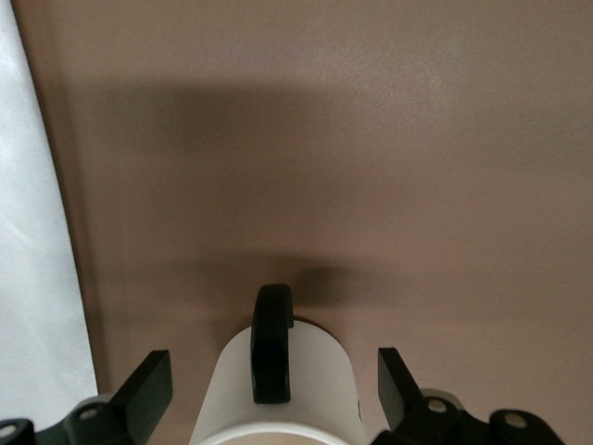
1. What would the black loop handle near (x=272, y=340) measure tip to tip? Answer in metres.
about 0.057 m
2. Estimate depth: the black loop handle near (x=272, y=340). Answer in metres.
about 0.155 m
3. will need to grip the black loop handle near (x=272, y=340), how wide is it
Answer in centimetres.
about 1.6 cm
